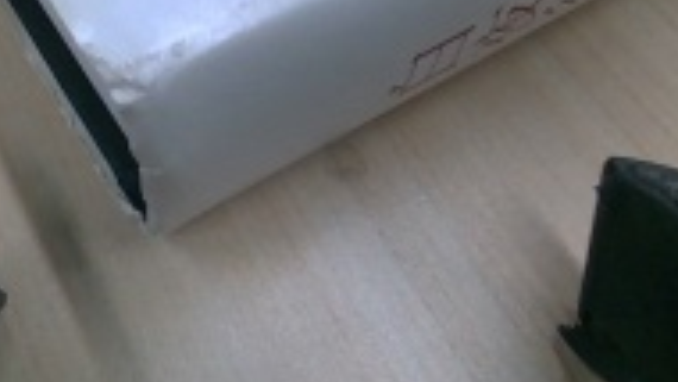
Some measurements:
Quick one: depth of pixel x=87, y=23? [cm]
7.5
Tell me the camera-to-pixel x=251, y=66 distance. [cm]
8.1
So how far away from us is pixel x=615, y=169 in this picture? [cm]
9.0
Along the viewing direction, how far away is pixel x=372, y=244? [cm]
10.9
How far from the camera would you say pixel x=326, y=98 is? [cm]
9.5
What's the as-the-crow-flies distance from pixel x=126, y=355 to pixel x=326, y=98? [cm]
4.1
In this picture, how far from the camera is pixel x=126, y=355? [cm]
9.7
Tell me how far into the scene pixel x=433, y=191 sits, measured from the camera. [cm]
11.4
